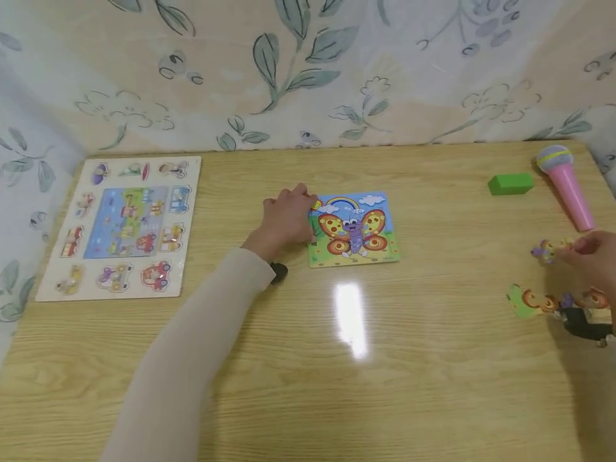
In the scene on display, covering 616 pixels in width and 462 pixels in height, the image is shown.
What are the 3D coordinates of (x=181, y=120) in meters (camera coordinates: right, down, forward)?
(-0.215, -0.209, 0.520)

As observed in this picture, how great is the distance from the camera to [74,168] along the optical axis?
602 millimetres

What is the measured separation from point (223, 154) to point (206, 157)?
3.3 centimetres

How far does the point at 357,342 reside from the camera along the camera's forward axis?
1.437 feet

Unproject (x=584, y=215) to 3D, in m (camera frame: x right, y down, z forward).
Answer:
(0.474, -0.030, 0.498)

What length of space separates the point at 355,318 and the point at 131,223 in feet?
1.373

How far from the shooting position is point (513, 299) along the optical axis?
45.4 cm

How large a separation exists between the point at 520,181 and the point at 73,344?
0.773 metres

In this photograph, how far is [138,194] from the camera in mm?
564

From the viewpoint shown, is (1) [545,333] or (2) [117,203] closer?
(1) [545,333]

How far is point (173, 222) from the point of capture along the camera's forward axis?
21.03 inches

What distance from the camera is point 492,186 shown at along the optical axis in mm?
534

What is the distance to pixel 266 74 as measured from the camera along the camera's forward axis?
428mm

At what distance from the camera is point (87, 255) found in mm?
512

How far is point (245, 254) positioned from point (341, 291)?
0.179m

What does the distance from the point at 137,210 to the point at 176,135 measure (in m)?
0.166

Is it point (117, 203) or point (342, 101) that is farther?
point (117, 203)

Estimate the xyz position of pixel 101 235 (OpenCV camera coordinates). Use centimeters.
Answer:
(-35.3, 0.8, 52.9)

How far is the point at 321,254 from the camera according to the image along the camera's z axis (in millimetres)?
496

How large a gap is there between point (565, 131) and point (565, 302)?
37.7 cm
